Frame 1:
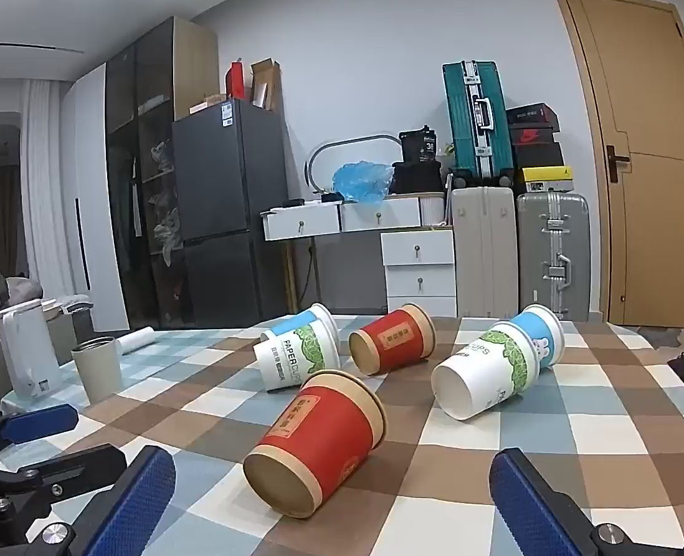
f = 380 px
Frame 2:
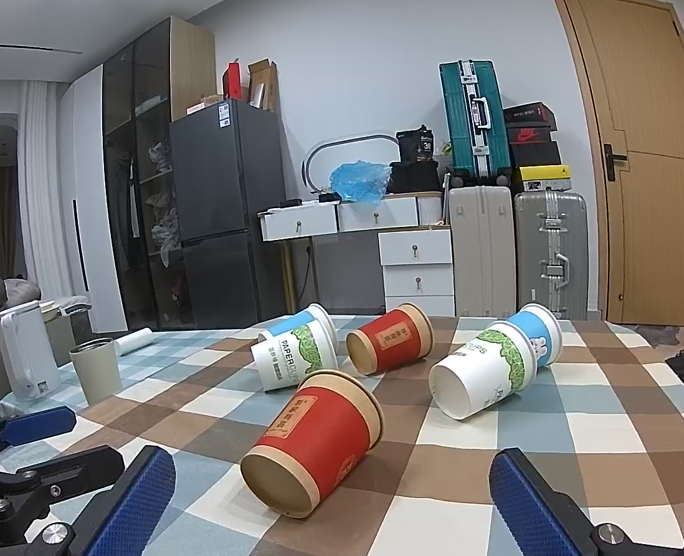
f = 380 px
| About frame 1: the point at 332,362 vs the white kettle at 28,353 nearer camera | point at 332,362 |
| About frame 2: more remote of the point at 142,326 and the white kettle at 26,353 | point at 142,326 |
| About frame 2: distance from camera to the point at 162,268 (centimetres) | 246 |
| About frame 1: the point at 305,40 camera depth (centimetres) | 232 |
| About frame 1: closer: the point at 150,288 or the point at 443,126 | point at 443,126 |
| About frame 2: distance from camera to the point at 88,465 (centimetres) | 13 |
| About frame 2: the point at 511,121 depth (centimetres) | 174 |
